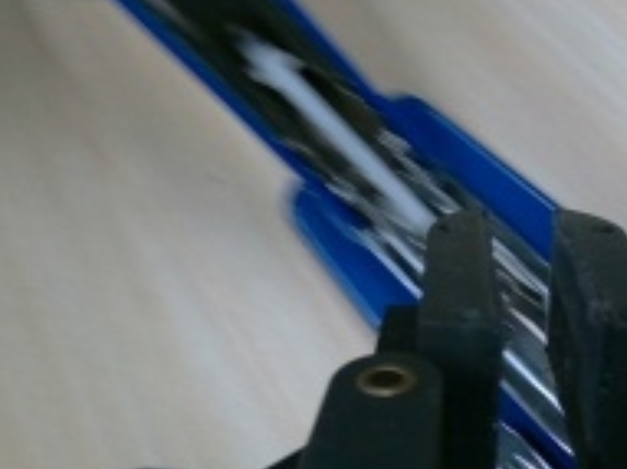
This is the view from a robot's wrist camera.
Input: the depth at the surface at (x=418, y=142), in cm? Round it. Tell me briefly.
Output: About 18 cm from the camera.
Input: Camera-to-surface at (x=93, y=316) range, in cm? Round it. Tell me briefly.
Output: 22 cm, roughly.
Input: How far does the camera sit from the surface at (x=218, y=159), in cm? Round it. Tell me briefly.
Output: Its depth is about 22 cm.
Input: Estimate how far from the lens the surface at (x=336, y=70) is. (Unit: cm) Round it. Tell me briefly.
Output: About 16 cm.
